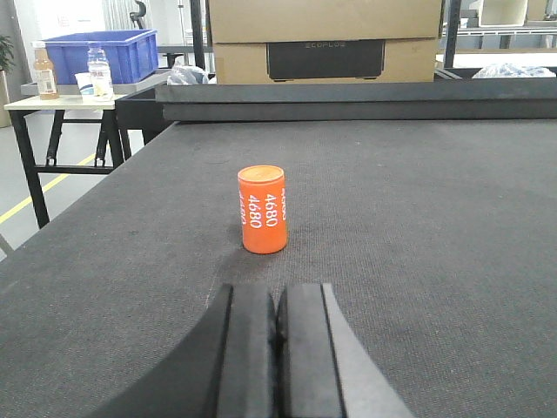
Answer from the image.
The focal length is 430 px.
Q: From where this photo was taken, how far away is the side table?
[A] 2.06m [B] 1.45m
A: B
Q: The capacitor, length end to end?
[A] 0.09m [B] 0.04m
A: A
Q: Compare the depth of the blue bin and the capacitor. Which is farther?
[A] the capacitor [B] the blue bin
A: B
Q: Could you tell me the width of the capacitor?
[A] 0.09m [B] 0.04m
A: B
